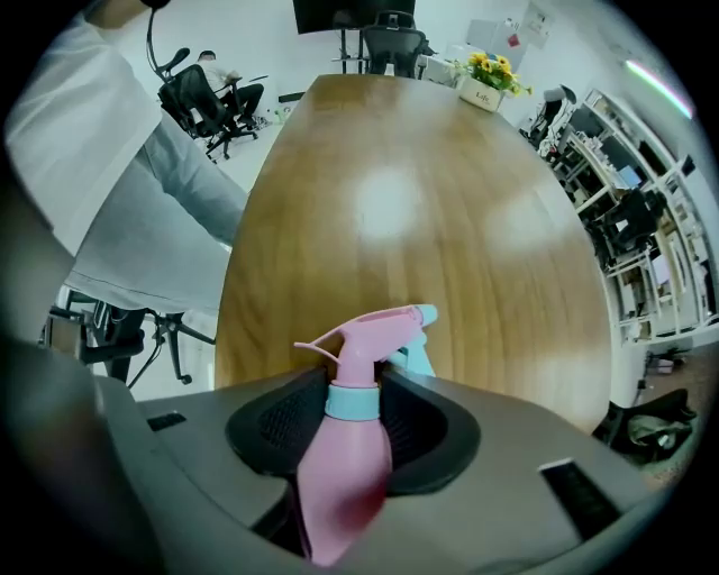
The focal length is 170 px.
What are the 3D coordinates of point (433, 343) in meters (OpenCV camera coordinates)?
(0.058, 0.043, 0.117)

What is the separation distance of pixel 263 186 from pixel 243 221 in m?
0.049

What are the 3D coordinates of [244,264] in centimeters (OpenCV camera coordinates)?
(-9.7, -1.8, 13.3)

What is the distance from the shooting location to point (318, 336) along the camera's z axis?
118mm

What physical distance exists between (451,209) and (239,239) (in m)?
0.211

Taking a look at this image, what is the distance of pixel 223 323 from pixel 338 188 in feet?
0.541

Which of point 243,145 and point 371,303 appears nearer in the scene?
point 371,303

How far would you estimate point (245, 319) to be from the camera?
0.391ft

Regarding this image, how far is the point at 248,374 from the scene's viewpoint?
0.107 m

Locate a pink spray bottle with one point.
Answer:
(343, 450)

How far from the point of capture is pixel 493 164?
7.33 inches

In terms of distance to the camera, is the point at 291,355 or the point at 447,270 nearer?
the point at 291,355

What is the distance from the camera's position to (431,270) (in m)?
0.133

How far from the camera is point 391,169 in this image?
16.9 cm

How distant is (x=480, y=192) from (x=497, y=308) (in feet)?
0.463

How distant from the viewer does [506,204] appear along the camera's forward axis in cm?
16.1

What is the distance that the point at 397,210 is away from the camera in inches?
5.93
